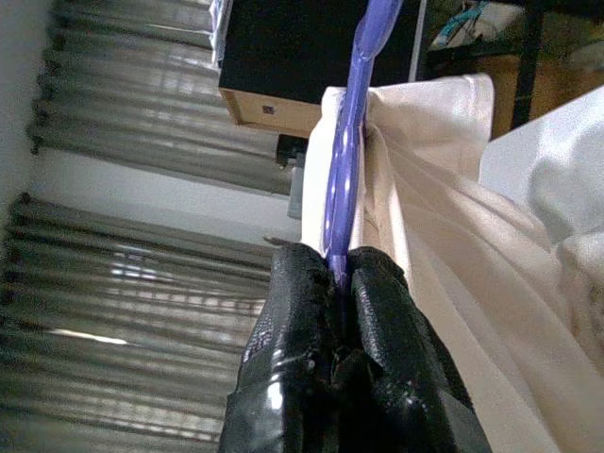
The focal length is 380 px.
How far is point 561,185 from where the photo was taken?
0.260 metres

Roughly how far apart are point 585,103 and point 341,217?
0.262 meters

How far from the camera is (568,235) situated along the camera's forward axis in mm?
235

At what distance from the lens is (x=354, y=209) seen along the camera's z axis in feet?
0.311

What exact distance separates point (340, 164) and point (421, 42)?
2.243 feet

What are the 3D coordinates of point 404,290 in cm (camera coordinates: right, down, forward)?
(2.1, 1.3, 7.8)

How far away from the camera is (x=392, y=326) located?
6.4 cm

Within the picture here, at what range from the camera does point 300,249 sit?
3.54 inches

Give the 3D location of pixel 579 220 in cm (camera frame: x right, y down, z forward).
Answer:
(16.8, -0.3, 23.2)

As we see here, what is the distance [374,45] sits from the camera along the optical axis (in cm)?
9.7

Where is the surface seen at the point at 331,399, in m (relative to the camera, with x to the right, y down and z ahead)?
(0.005, 0.027, 0.059)

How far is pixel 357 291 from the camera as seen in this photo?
0.245 ft

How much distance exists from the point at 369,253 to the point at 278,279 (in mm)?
21

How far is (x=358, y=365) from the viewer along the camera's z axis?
61 millimetres

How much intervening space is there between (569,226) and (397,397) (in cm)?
23.8

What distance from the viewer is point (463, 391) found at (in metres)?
0.061
